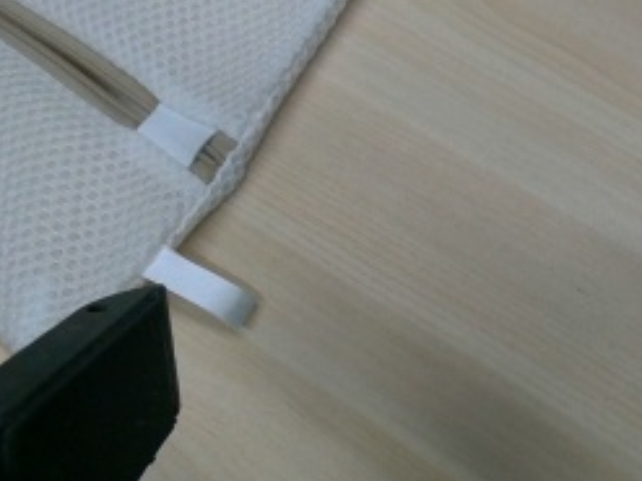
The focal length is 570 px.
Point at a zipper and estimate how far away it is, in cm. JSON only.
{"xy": [198, 146], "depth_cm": 17.9}
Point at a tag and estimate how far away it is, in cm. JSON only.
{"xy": [172, 271], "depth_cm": 16.7}
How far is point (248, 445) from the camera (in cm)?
15.8
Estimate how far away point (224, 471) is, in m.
0.16
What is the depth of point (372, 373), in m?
0.16
